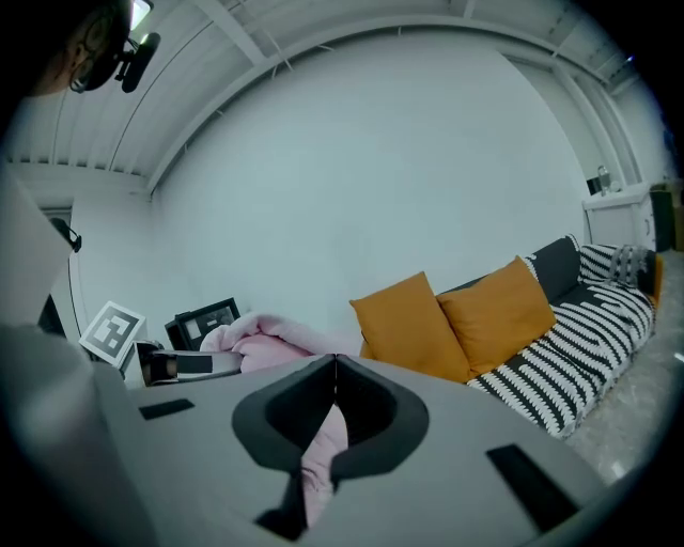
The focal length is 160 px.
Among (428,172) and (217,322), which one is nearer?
(428,172)

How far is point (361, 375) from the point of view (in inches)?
3.10

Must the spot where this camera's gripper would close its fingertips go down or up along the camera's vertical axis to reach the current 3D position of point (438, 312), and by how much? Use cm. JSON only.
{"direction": "down", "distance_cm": 10.3}

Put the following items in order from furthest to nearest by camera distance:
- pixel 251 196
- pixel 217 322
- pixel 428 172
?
1. pixel 251 196
2. pixel 217 322
3. pixel 428 172

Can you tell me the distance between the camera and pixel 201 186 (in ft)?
3.44

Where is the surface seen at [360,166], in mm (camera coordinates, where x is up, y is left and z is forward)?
(588, -107, 780)

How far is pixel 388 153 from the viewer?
29.14 inches

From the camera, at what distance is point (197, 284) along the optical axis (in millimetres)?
1147

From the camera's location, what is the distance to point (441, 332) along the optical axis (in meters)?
0.54

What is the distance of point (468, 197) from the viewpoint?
0.67 m

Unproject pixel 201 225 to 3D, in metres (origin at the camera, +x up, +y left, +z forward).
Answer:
(0.403, 1.170, 1.074)

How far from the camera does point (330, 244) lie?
859mm

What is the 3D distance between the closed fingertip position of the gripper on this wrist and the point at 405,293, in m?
0.65

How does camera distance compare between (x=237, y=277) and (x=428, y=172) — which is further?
(x=237, y=277)

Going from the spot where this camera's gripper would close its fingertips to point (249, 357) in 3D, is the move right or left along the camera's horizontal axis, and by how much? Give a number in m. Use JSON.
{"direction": "left", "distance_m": 0.098}

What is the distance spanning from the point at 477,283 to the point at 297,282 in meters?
0.92

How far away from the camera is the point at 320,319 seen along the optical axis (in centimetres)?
91.6

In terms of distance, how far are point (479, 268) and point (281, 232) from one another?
1126mm

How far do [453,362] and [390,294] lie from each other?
38.2cm

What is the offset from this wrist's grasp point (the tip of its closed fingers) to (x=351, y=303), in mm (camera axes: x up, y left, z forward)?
(-95, -56, 679)

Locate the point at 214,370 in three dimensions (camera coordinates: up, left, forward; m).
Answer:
(-0.102, 0.135, 0.130)

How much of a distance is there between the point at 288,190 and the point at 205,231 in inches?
32.19

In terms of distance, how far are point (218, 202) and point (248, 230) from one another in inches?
16.75

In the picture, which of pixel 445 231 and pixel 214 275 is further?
pixel 214 275

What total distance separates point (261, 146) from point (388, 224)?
1.04m

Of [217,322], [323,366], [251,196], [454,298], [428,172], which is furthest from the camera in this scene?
[251,196]

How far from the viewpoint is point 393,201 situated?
0.77 m
